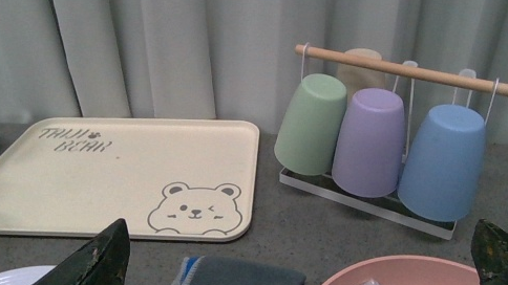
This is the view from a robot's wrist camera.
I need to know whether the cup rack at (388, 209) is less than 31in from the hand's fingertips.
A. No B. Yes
B.
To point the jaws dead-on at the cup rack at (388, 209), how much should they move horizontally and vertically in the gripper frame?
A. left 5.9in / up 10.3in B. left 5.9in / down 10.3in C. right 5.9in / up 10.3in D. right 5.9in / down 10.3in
D.
